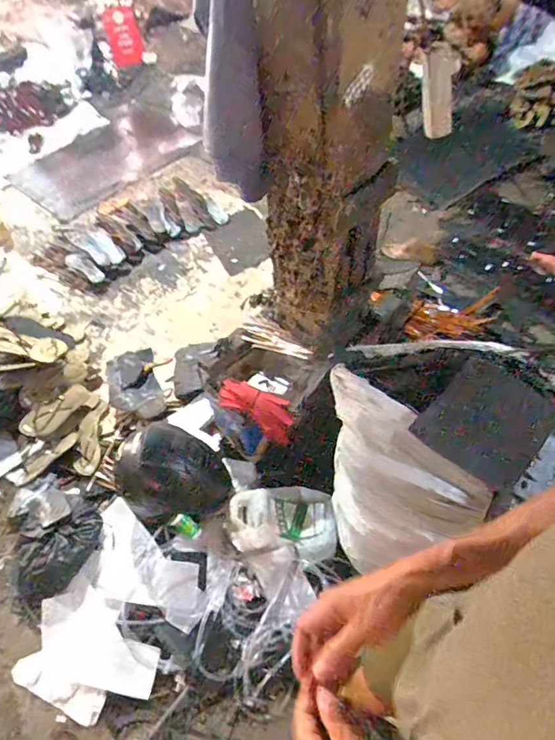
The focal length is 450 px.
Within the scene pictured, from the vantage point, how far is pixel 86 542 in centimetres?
126.9

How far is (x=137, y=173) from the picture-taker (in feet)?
8.519

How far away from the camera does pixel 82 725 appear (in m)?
1.055

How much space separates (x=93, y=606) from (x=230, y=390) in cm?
72.3

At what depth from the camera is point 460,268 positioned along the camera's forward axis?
2062 millimetres

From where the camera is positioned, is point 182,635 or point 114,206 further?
point 114,206

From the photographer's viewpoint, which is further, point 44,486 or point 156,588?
point 44,486

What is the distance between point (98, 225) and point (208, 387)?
120.8 cm

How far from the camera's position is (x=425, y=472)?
34.59 inches

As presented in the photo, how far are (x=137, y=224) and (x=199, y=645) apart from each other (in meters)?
1.796

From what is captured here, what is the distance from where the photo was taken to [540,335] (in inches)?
72.94

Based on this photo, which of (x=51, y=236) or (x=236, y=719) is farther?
(x=51, y=236)

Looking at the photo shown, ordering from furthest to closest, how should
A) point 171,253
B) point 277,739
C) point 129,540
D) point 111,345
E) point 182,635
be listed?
point 171,253, point 111,345, point 129,540, point 182,635, point 277,739

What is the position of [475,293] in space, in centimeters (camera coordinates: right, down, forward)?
(86.2, -32.8, 204.7)

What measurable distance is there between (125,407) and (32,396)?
31.6 centimetres

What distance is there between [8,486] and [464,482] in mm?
1421

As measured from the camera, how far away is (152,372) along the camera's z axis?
5.190 ft

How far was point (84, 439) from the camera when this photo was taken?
4.972 ft

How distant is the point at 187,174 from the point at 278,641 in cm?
216.0

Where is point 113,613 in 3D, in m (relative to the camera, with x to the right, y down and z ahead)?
(-0.458, 0.677, 1.186)

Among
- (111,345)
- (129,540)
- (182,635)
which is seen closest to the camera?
(182,635)

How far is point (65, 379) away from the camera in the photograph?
5.196ft

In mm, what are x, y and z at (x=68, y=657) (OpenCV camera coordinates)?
(-570, 781, 1145)
